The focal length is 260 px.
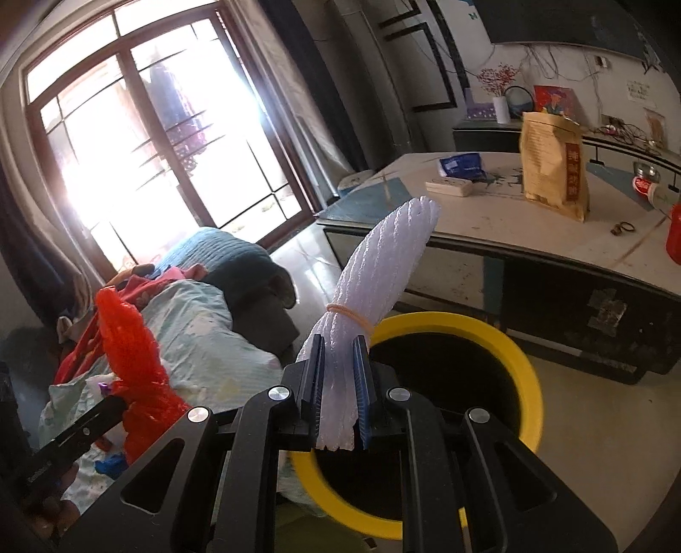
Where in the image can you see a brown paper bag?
[553,166]

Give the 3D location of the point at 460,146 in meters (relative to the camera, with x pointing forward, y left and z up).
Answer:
(1.487, -0.837, 0.917)

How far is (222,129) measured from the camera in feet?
5.169

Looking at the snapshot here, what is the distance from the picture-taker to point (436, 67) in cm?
149.3

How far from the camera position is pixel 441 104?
172.8cm

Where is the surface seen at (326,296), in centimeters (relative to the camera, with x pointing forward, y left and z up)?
(133.9, 6.3, -8.6)

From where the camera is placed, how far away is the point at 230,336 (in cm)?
37.7

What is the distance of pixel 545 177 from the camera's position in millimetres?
449

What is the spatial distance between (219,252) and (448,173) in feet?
2.937

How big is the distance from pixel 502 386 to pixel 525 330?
46.8 cm

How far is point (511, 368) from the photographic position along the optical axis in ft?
0.760

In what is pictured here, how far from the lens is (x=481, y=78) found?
3.999 feet

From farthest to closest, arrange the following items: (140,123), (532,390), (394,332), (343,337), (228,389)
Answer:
(140,123), (394,332), (228,389), (532,390), (343,337)

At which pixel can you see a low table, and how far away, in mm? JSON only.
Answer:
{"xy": [532, 221], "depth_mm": 496}

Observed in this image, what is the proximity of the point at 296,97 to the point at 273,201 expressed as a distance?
871 mm

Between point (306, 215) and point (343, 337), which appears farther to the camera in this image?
point (306, 215)

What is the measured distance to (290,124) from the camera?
170.5cm

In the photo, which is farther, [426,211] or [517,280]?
[517,280]

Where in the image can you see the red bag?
(132, 340)

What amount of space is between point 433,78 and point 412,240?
2327mm
